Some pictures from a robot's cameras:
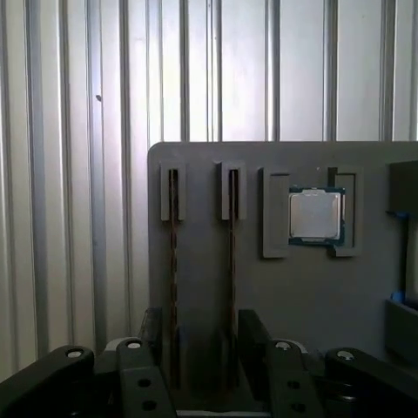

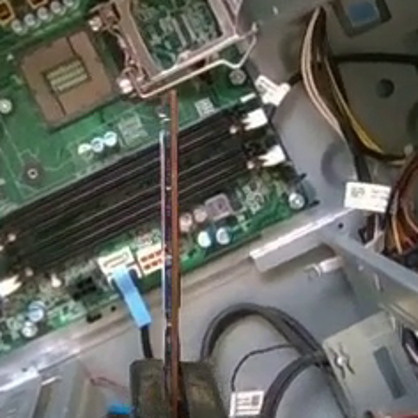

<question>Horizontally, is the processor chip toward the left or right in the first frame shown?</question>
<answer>Right</answer>
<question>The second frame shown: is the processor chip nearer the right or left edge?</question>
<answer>Left</answer>
